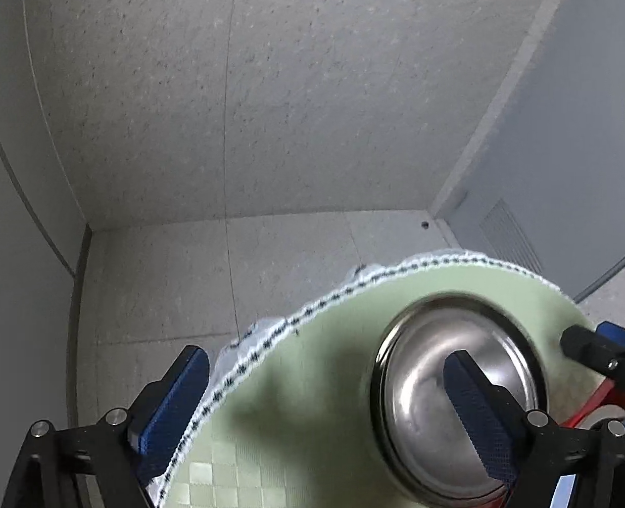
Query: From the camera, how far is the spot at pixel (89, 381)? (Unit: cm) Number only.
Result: 81.0
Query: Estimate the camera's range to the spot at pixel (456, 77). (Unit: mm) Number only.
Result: 922
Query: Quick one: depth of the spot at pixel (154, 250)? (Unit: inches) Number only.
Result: 46.1
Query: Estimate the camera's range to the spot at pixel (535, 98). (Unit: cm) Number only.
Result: 92.0
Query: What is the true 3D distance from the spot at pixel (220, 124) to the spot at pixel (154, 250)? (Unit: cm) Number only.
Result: 58.1
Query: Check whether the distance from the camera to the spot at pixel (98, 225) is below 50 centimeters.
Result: No
